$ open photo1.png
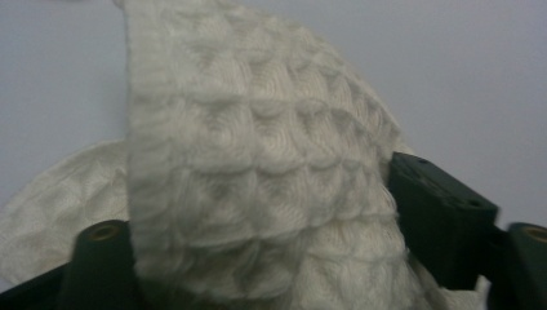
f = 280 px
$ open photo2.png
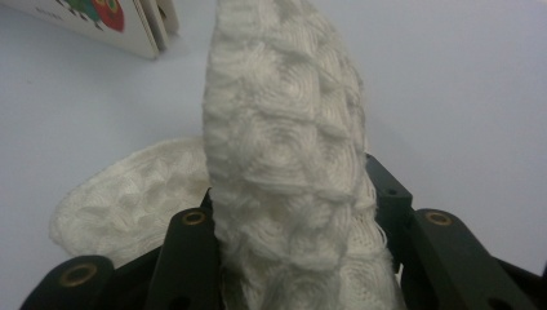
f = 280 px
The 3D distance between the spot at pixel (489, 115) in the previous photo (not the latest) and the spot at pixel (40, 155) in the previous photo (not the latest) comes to 20.2 centimetres.
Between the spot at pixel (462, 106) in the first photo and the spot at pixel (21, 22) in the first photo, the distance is 23.1 centimetres.
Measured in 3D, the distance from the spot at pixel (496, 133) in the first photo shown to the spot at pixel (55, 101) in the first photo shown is 20.4 centimetres.
